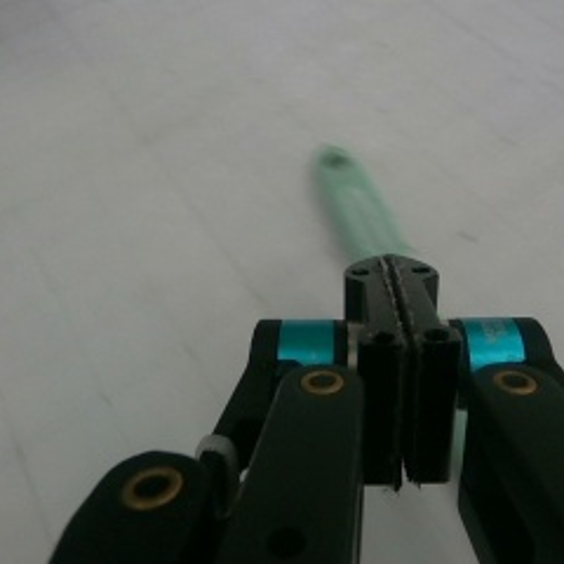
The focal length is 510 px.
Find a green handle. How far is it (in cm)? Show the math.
Location: (356, 210)
Edges: (329, 220), (379, 194)
Apparent size = √((379 − 329)² + (220 − 194)²) = 56 px
True size ≈ 1.8 cm
Depth = focal length × true size / apparent size = 510 × 1.8 / 56 = 16.4 cm
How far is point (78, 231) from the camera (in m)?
0.160
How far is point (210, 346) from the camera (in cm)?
13.6
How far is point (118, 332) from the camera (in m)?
0.141
